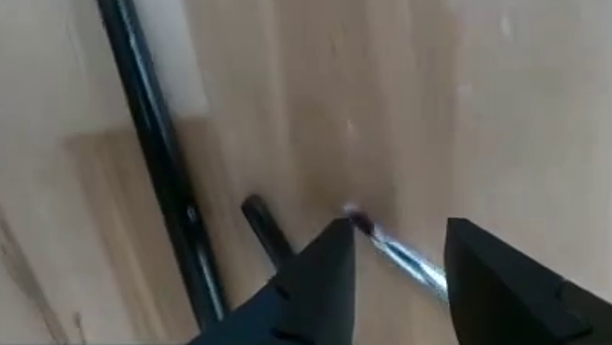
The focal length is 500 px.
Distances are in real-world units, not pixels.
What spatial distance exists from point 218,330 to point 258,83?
0.055 meters

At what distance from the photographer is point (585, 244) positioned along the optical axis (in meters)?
0.116

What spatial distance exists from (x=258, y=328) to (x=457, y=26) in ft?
0.229

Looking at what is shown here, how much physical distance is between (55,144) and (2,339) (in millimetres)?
54

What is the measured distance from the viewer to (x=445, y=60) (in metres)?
0.099

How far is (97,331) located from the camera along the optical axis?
128 millimetres

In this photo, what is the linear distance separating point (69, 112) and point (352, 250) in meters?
0.064

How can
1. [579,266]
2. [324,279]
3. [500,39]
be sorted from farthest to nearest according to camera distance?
[579,266] > [500,39] > [324,279]

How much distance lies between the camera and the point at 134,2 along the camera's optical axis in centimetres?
9.7

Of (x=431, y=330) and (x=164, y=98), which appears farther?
(x=431, y=330)

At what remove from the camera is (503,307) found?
7.1cm

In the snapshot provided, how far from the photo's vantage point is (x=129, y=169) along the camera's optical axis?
0.110m

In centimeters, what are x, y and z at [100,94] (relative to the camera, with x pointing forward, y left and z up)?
(10.4, 4.1, 1.6)

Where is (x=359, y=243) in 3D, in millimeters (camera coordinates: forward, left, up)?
(117, -13, -16)

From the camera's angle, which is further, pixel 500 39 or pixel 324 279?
pixel 500 39

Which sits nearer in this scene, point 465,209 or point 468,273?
point 468,273

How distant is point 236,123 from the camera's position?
10.6 centimetres

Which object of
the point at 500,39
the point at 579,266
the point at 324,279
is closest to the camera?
the point at 324,279

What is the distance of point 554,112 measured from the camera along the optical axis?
10.3cm

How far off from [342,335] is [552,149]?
63 mm

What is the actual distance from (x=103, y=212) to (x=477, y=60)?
8.7 centimetres

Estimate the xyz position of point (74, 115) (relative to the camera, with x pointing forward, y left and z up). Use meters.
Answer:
(0.106, 0.047, 0.012)

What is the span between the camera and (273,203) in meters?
0.113
